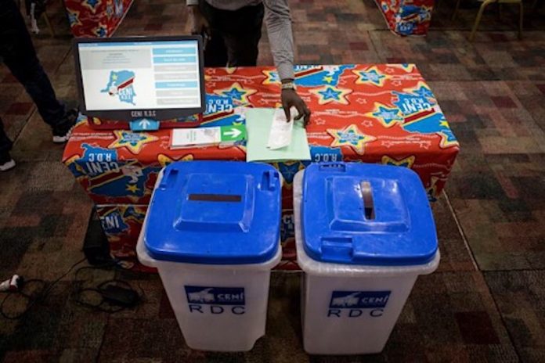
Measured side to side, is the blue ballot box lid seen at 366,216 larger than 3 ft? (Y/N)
N
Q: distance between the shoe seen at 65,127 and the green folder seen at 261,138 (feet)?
around 4.9 ft
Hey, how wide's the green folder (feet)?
around 0.8 ft
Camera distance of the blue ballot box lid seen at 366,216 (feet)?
around 5.7 ft
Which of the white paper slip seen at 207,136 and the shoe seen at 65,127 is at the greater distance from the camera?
the shoe
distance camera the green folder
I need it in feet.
around 6.5 ft
